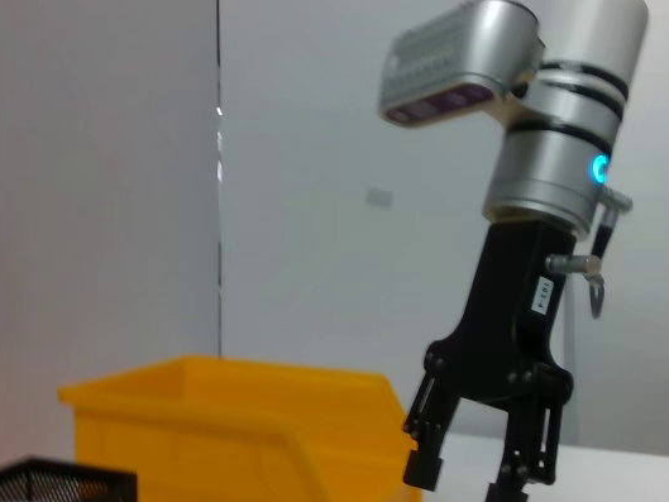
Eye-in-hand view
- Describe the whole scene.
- A silver robot arm with a black two-fingered gripper points downward on the right. A yellow plastic bin sits at the lower left, with part of a black mesh object in the corner. The background is plain and pale.
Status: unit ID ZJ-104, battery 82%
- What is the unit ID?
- ZJ-104
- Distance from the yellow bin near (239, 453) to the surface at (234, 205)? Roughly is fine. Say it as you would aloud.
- Fifty-one centimetres.
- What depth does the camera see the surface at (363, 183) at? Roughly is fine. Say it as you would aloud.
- Eighty-nine centimetres.
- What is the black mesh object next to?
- The yellow bin
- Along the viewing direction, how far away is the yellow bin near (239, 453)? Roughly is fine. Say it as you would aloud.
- Forty-six centimetres.
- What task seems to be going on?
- A robot arm seems to be working near some containers, perhaps to pick or place something, though no held object is visible.
